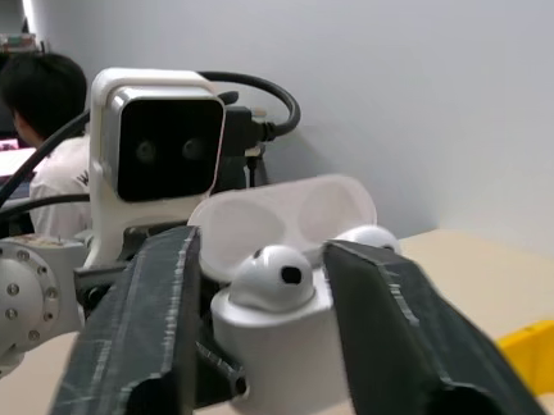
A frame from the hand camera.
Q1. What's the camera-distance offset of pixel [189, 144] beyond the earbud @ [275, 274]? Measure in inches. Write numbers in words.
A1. Two inches.

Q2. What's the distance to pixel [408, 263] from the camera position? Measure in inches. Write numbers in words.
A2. Three inches.

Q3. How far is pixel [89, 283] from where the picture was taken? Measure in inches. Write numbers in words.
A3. Seven inches.

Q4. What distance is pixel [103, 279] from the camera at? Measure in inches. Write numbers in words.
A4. Eight inches.

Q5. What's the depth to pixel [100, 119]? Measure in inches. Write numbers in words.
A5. Seven inches.

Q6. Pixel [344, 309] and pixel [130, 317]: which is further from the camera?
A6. Pixel [344, 309].

